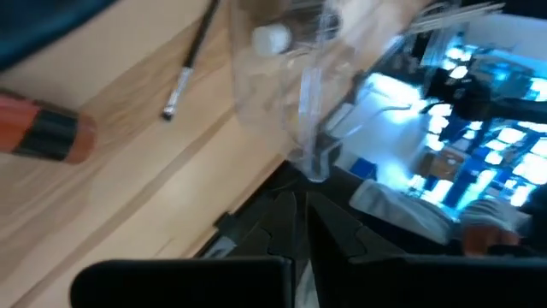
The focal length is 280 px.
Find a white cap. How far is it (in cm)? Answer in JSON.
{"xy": [272, 37], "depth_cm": 23.8}
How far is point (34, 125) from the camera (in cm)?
14.4
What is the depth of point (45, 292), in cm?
22.9
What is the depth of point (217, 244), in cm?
37.8
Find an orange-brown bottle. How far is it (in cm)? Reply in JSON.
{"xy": [48, 133], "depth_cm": 15.0}
